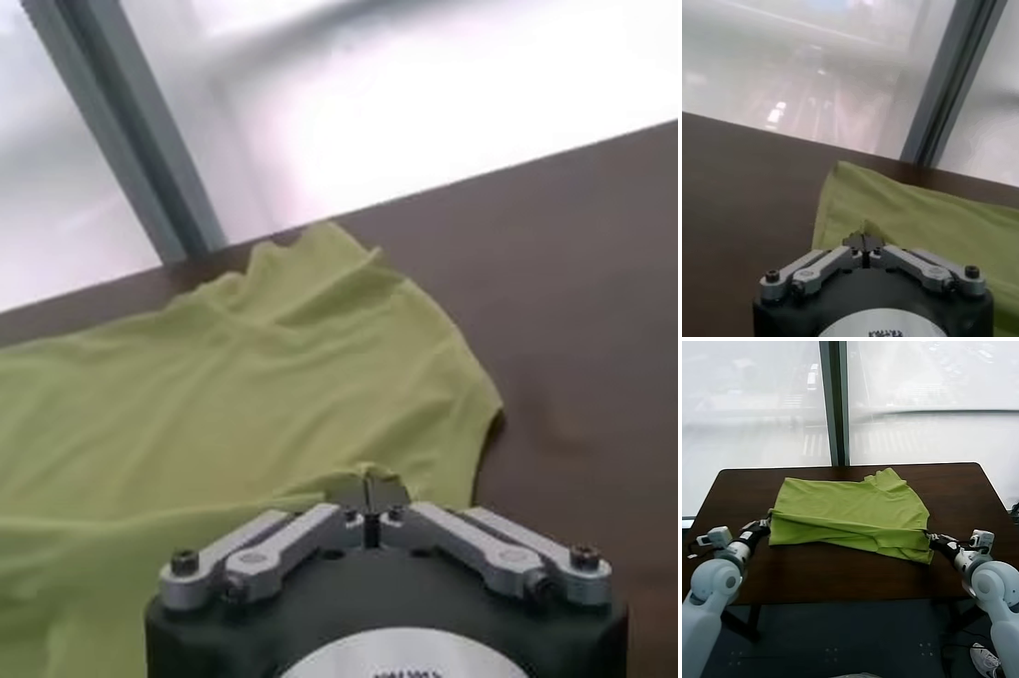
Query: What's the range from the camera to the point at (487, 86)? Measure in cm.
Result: ~67.3 cm
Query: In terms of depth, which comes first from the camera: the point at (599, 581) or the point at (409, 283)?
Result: the point at (599, 581)
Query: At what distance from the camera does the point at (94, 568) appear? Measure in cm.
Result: ~29.3 cm
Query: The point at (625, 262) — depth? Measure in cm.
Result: ~43.2 cm
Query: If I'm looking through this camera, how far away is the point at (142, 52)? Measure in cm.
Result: ~68.3 cm
